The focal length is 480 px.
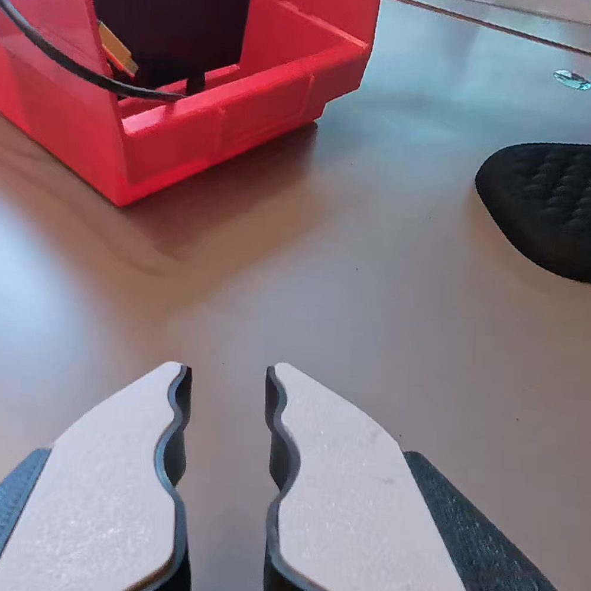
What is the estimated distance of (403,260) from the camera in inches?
11.99

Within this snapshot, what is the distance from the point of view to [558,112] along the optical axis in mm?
497

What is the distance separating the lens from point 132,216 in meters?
0.28

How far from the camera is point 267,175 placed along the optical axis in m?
0.34

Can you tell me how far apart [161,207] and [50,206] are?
0.204ft

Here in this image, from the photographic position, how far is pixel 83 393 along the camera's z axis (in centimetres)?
19.1

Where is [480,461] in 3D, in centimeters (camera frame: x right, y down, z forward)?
(8.0, 7.7, 21.5)

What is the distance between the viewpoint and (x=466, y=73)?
20.33 inches

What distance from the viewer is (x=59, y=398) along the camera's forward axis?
0.19 m

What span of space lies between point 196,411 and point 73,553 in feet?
0.45

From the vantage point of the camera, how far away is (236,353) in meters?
0.23

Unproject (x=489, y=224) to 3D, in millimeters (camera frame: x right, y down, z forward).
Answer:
(121, -39, 351)

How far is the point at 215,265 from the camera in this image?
0.872ft

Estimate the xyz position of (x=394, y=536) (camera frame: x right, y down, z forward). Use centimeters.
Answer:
(1.5, 3.9, 7.2)
